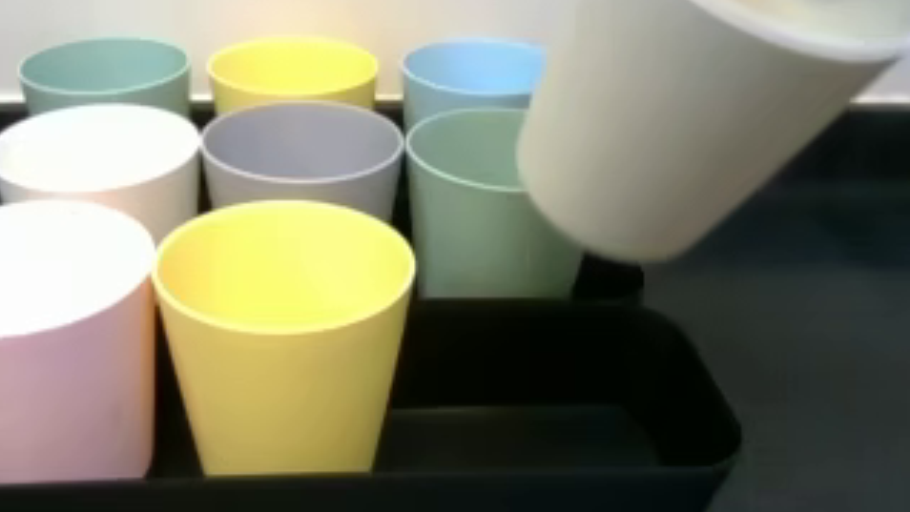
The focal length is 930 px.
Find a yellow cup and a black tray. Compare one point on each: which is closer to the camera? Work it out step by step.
Yellow cup: pixel (281, 276), depth ≈ 29.9 cm
Black tray: pixel (559, 441), depth ≈ 33.5 cm
Compare the depths: 29.9 < 33.5
Closer: yellow cup
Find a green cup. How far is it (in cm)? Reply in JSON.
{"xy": [496, 250], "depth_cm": 32.6}
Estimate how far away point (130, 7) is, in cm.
45.2
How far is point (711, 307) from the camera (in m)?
0.424
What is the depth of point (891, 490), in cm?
32.5
